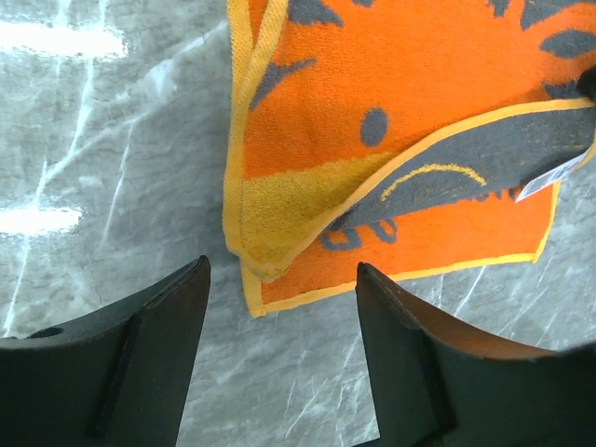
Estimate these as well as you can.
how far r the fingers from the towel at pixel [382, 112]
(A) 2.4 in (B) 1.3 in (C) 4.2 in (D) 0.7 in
C
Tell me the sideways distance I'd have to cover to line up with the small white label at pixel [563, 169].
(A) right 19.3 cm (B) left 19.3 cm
A
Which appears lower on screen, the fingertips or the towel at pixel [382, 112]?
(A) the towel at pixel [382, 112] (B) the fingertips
B
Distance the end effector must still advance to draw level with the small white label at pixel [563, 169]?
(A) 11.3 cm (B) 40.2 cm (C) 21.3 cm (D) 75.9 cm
A
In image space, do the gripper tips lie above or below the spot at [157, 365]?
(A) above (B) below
A
